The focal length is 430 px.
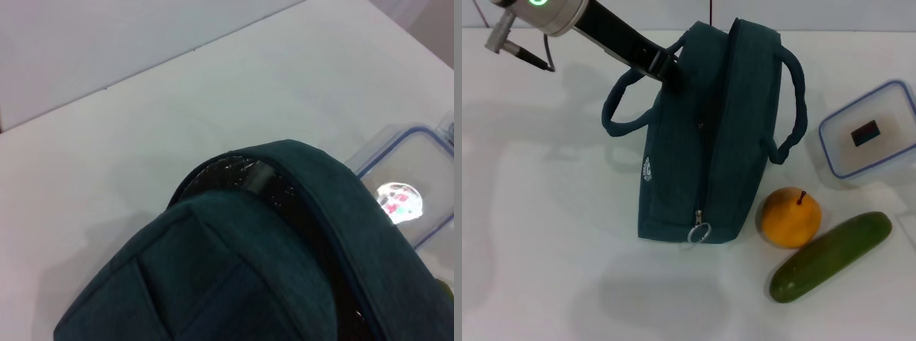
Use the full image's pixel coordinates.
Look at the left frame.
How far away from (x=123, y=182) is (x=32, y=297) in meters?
0.126

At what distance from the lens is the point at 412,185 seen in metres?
0.539

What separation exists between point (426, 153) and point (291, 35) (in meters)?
0.247

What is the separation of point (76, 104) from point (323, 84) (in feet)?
1.071

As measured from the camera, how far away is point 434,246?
0.496 m

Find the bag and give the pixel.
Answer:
[234, 270]

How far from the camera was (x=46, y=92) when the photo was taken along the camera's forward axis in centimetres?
39.7

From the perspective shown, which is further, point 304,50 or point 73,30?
point 304,50

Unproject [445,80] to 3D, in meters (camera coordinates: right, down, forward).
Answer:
(0.356, -0.147, 0.695)

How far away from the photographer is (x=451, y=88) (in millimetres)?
689

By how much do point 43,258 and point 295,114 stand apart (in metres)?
0.334

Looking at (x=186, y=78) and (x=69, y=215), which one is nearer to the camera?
(x=69, y=215)

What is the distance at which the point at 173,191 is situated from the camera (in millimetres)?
421

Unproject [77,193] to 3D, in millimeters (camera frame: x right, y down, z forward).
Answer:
(-129, 18, 387)

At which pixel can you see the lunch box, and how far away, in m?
(411, 192), 0.531 m

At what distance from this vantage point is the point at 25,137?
0.400 m

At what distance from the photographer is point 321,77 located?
0.596 meters

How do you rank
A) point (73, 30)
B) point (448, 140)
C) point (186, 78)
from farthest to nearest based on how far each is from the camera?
point (448, 140)
point (186, 78)
point (73, 30)

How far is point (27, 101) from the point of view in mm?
389
